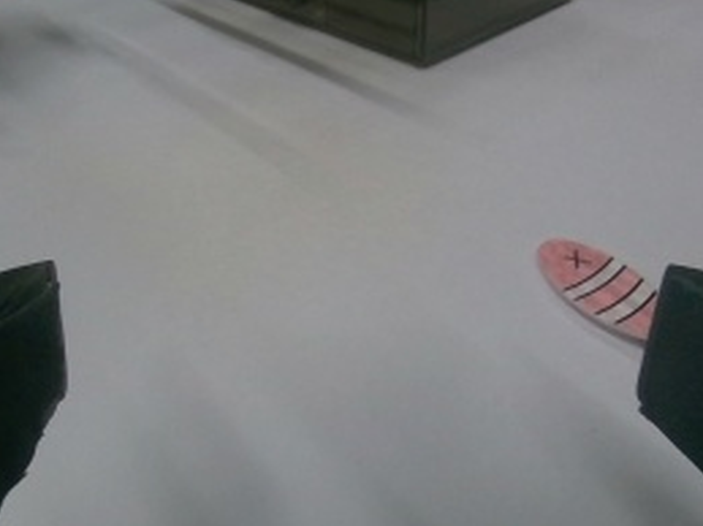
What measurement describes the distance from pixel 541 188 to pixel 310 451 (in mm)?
140

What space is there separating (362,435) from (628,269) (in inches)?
4.04

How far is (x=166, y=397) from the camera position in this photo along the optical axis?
16.7 centimetres

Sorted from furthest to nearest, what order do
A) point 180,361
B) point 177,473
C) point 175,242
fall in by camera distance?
1. point 175,242
2. point 180,361
3. point 177,473

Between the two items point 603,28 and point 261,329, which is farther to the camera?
point 603,28

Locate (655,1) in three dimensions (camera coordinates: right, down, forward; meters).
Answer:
(0.182, -0.158, 0.372)

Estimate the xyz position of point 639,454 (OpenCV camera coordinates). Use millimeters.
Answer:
(70, 47, 152)

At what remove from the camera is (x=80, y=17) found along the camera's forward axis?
415 mm

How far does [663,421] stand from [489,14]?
28.9cm

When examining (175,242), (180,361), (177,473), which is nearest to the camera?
(177,473)

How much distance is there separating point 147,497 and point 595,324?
0.446ft

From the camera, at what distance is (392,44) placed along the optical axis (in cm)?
32.7

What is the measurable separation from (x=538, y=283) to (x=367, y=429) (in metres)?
0.078

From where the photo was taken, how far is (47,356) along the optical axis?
0.257ft

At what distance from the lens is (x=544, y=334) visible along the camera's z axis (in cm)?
18.1

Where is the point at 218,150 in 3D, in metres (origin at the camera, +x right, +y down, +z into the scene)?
(-0.062, -0.052, 0.266)

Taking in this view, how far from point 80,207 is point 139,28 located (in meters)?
0.211

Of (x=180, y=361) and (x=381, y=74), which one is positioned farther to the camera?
(x=381, y=74)

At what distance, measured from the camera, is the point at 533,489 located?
0.146 metres

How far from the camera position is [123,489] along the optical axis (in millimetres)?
146

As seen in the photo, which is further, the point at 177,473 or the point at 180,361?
the point at 180,361

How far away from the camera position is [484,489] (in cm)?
14.6

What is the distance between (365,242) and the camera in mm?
215
